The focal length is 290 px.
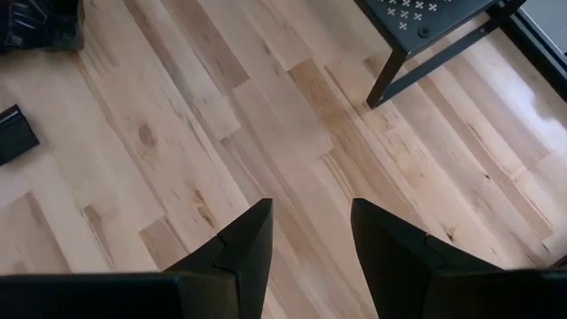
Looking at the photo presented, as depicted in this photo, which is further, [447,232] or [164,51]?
[164,51]

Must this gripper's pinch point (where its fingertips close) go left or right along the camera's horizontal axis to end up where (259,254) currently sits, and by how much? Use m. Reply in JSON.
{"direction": "left", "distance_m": 0.019}

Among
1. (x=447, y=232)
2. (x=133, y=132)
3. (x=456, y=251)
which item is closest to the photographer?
(x=456, y=251)

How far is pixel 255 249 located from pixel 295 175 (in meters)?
0.283

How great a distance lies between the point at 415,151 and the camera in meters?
0.358

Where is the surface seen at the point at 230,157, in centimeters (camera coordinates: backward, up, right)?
(-36.1, 0.3, -7.3)

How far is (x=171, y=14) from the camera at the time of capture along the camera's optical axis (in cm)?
39.6

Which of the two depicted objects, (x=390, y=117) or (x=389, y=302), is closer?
(x=389, y=302)

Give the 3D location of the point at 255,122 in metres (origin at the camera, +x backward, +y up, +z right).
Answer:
(-0.368, 0.047, -0.043)

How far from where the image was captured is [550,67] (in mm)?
360

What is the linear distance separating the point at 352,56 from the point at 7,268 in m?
0.501

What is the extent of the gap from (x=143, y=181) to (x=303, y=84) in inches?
9.32

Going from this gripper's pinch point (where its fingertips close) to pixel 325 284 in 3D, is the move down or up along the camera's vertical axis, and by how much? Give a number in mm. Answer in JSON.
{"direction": "down", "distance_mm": 128}

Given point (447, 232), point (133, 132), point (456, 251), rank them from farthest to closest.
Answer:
point (133, 132)
point (447, 232)
point (456, 251)

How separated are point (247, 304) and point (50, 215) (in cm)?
40.4

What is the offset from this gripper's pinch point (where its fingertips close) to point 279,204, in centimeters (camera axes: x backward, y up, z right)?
(-24.1, -3.6, -2.2)

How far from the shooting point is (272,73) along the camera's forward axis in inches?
14.92

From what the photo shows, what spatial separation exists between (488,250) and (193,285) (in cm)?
39.9

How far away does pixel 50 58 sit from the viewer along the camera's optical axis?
38.7cm

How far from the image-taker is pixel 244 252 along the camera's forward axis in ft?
0.214

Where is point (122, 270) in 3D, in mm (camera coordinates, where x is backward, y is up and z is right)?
(-340, -133, -199)

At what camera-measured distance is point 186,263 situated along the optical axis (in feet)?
0.200

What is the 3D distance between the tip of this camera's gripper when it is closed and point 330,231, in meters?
0.247

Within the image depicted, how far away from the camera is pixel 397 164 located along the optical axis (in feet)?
1.168

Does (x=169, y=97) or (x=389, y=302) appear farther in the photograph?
(x=169, y=97)

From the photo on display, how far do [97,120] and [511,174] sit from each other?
0.529 meters

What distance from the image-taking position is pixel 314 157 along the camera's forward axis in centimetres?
35.9
